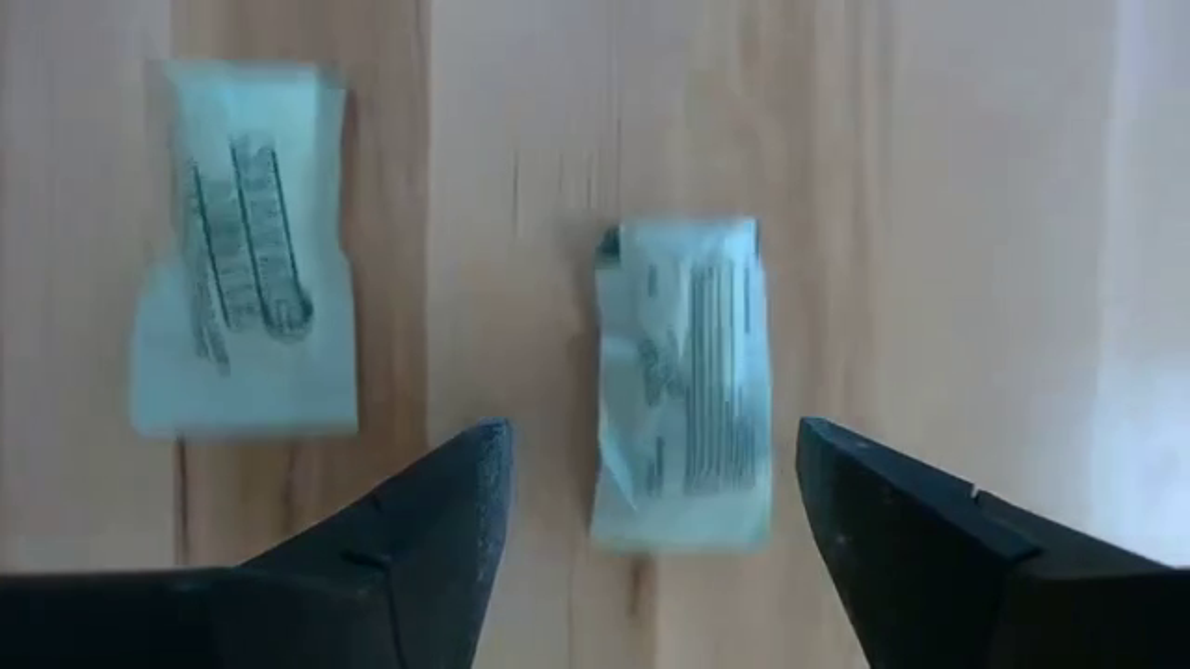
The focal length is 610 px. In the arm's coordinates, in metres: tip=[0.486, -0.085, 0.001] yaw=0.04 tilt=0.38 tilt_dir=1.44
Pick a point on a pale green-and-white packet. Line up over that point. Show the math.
Pale green-and-white packet: pixel (683, 493)
Spot straight below the gripper: (660, 437)
Error right in the image ≈ 0.005 m
Error up in the image ≈ -0.011 m
Image right, in the arm's axes = (cos(yaw), sin(yaw)) = (cos(0.04), sin(0.04)) = (0.999, 0.040)
Image up, in the arm's axes = (-sin(yaw), cos(yaw)) = (-0.040, 0.999)
Move = error right × image right + error up × image up = 0.005 × (0.999, 0.040) + (-0.011) × (-0.040, 0.999) = (0.005, -0.011) m
Target = tip + move = (0.486, -0.085) + (0.005, -0.011) = (0.491, -0.096) m
Distance to move = √(0.005² + (-0.011)²) = 0.012 m
Lined up to begin with (within 0.02 m)? 0.012 < 0.02, so yes
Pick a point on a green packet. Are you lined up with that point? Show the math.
Green packet: pixel (246, 313)
Spot straight below the gripper: (660, 437)
Error right in the image ≈ -0.071 m
Error up in the image ≈ 0.022 m
Image right, in the arm's axes = (cos(yaw), sin(yaw)) = (cos(0.04), sin(0.04)) = (0.999, 0.040)
Image up, in the arm's axes = (-sin(yaw), cos(yaw)) = (-0.040, 0.999)
Move = error right × image right + error up × image up = -0.071 × (0.999, 0.040) + 0.022 × (-0.040, 0.999) = (-0.072, 0.019) m
Target = tip + move = (0.486, -0.085) + (-0.072, 0.019) = (0.414, -0.066) m
Distance to move = √((-0.072)² + 0.019²) = 0.074 m
Lined up (within 0.02 m)? 0.074 ≥ 0.02, so no
